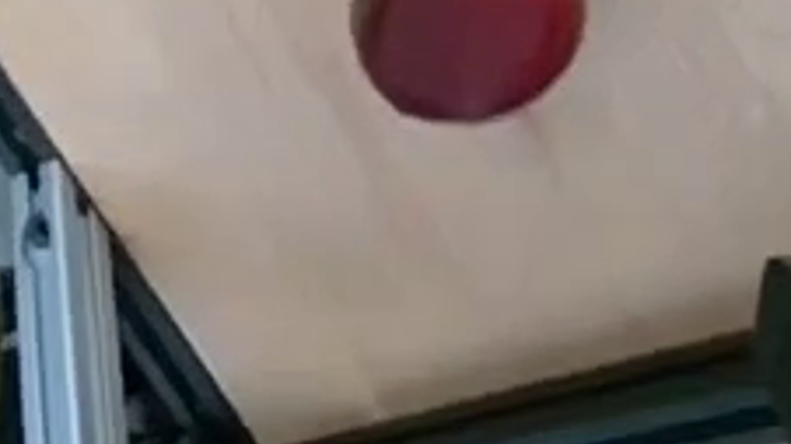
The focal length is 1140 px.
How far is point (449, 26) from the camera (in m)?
0.217
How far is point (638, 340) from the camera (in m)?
0.278
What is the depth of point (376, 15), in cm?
22.4
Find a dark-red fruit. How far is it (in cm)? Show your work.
Position in the image: (474, 12)
Opposite edges: (356, 23), (586, 1)
Span in the image = √((586 - 356)² + (23 - 1)²) = 231 px
Real span ≈ 4.4 cm
Distance from the camera = focal length · real span / span in the image = 1140 · 4.4 / 231 = 21.7 cm
